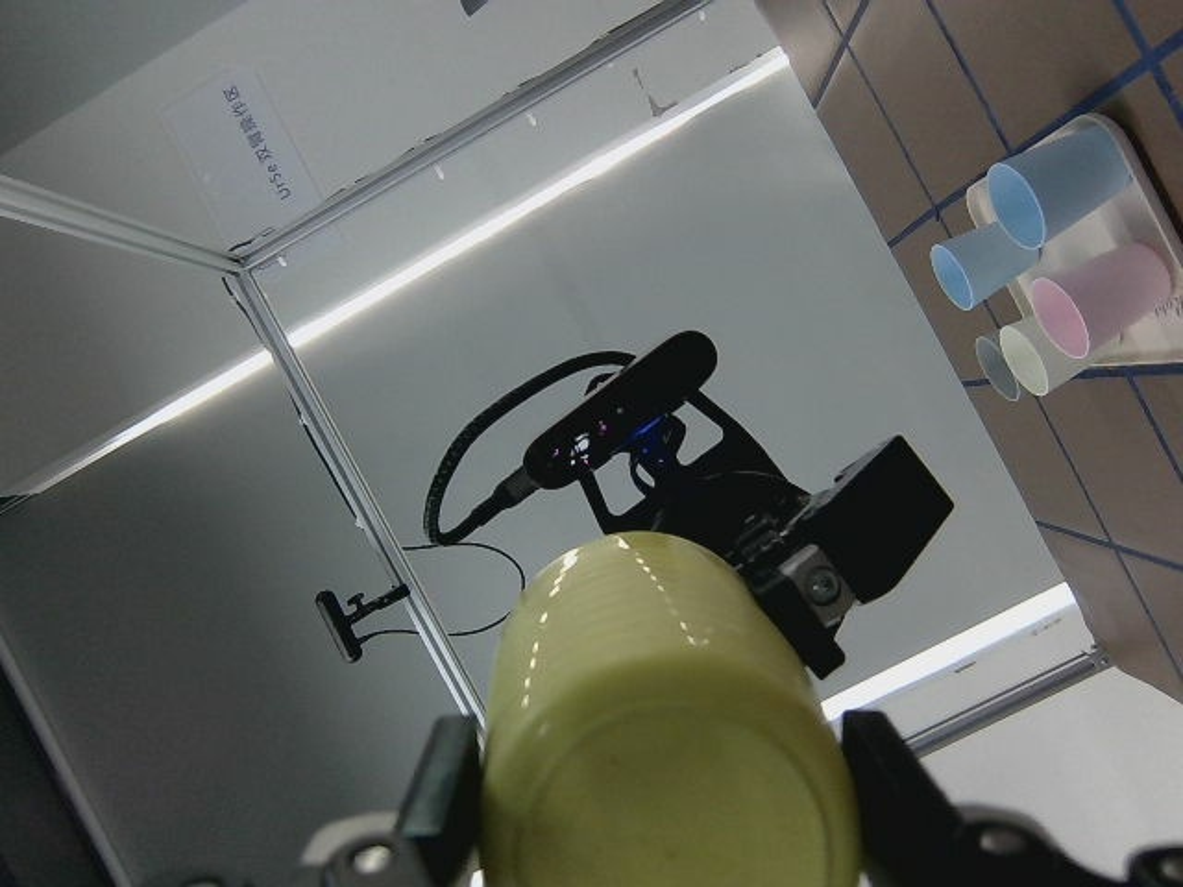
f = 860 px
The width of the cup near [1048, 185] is 7cm.
